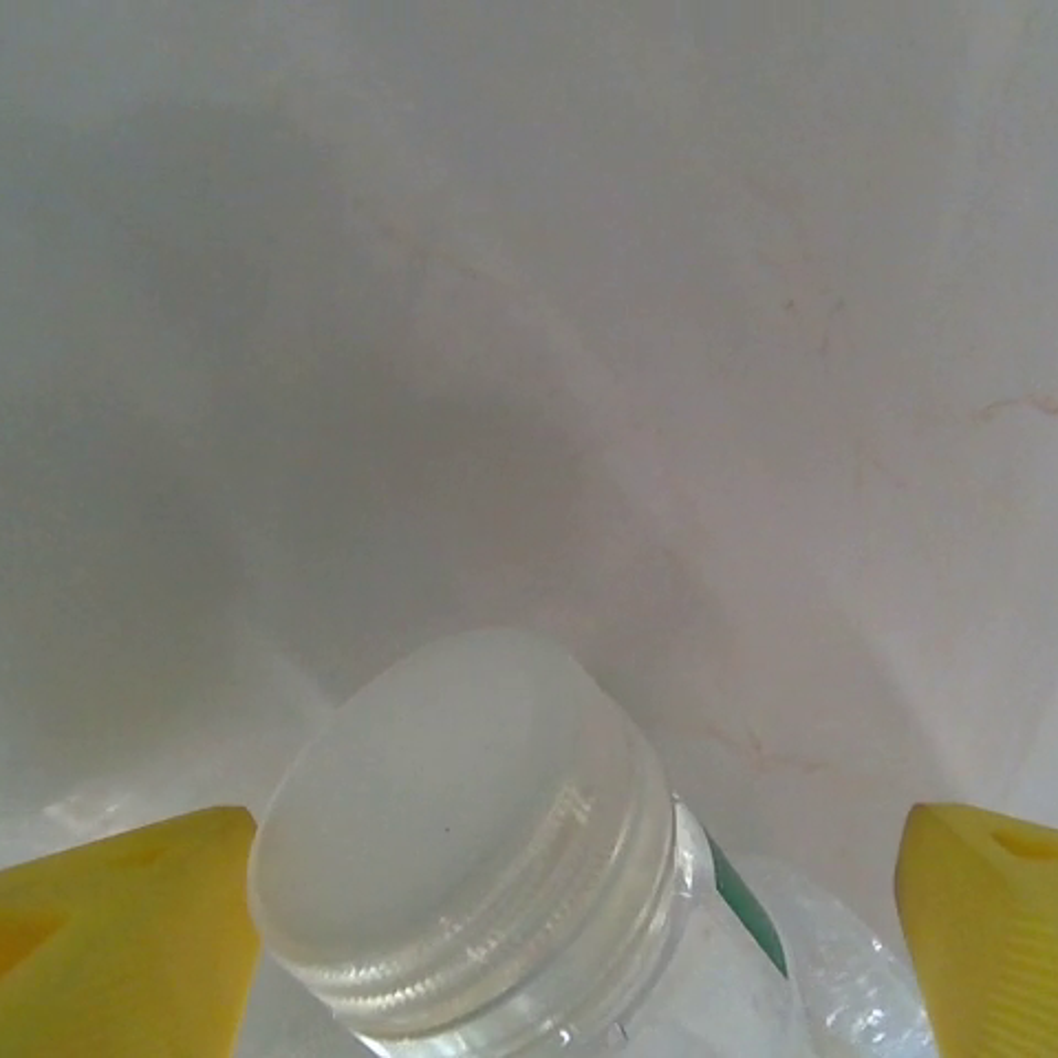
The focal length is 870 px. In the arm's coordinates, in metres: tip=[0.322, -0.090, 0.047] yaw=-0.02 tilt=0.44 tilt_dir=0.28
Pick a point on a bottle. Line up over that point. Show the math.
Bottle: at (488, 882)
Spot straight below the gripper: (579, 850)
Gap right in the picture ~ -0.015 m
Gap up in the picture ~ 0.012 m, ignoring height (the point only appears below the landing spot because of the viewpoint)
Picture right, in the arm's axes = (cos(yaw), sin(yaw)) = (cos(-0.02), sin(-0.02)) = (1.000, -0.020)
Picture up, in the arm's axes = (-sin(yaw), cos(yaw)) = (0.020, 1.000)
Move = gap right * picture right + gap up * picture up = -0.015 * (1.000, -0.020) + 0.012 * (0.020, 1.000) = (-0.015, 0.012) m
Goal = tip + move = (0.322, -0.090) + (-0.015, 0.012) = (0.307, -0.078) m
Length of the move = sqrt((-0.015)**2 + 0.012**2) = 0.019 m
Lined up before the move (within 0.02 m)? 0.019 < 0.02, so yes
